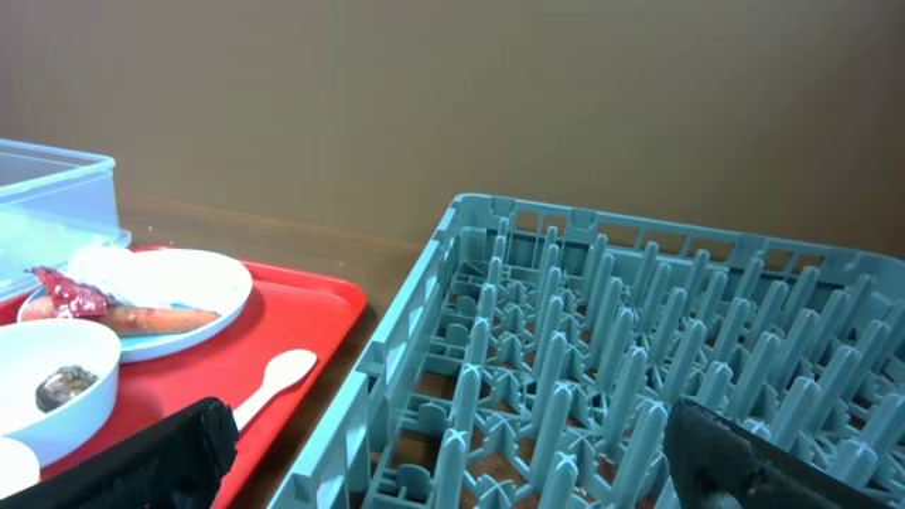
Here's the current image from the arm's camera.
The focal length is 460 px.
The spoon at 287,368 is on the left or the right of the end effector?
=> That's left.
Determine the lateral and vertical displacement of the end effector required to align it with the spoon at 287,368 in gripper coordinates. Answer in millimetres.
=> It's 133 mm left and 171 mm down in the gripper's frame.
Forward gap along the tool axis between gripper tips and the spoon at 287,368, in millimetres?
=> About 231 mm, forward only.
